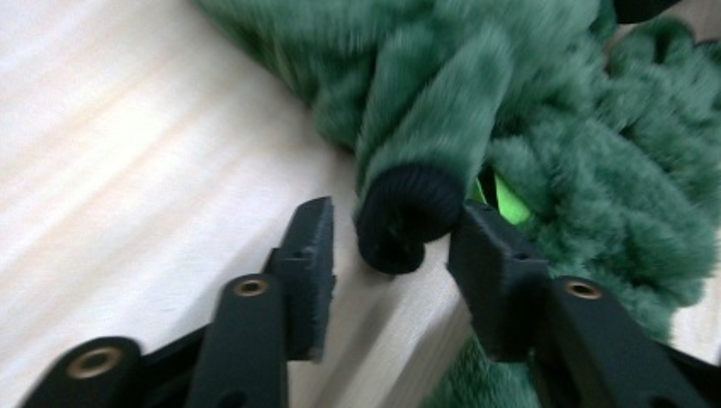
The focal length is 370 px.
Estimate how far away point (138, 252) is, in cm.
12.9
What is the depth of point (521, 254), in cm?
7.4
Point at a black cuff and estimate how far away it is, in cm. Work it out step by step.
Position in the image: (400, 225)
Edges: (369, 187), (437, 238)
Span in the image = sqrt((437 - 369)^2 + (238 - 187)^2) = 85 px
Real span: about 2.3 cm
Depth = focal length * real span / span in the image = 370 * 2.3 / 85 = 10.0 cm
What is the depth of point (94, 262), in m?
0.126
